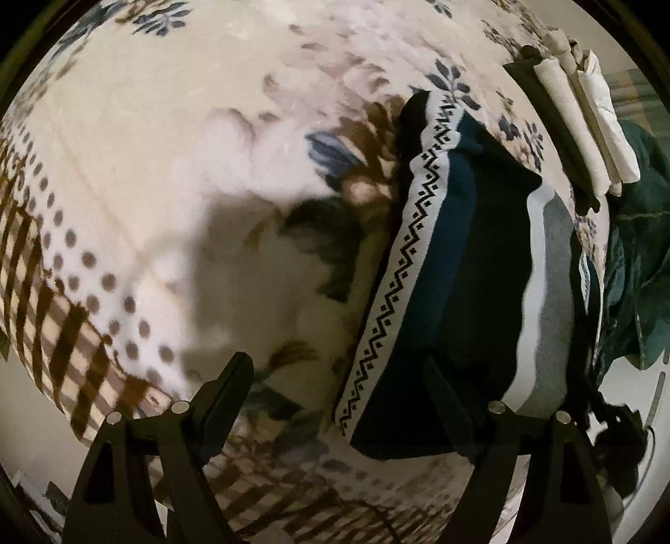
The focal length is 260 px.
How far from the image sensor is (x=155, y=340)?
116 mm

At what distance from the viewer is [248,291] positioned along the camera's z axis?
134mm

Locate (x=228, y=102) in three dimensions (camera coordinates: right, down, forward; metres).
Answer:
(-0.065, -0.111, 0.117)

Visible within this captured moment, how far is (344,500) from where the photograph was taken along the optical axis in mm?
174

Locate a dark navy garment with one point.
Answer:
(481, 272)

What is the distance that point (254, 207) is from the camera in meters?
0.131

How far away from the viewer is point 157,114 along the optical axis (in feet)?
0.333

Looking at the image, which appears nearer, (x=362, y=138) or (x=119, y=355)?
(x=119, y=355)

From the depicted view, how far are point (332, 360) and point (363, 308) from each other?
3.7 cm

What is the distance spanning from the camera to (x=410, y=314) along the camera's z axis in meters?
0.117

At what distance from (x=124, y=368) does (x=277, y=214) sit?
0.131m

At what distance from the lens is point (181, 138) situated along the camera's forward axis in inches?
4.35

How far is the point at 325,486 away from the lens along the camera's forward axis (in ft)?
0.538

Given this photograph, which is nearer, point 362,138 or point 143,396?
point 143,396

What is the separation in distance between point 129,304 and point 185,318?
0.036m

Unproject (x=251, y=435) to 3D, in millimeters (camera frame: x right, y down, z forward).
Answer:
(-55, 96, 139)

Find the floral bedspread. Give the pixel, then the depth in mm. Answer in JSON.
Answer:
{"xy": [209, 167], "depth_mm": 119}

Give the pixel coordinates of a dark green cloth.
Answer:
(640, 250)

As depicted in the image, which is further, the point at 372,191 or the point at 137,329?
the point at 372,191

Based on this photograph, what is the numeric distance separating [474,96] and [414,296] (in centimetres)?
24.1
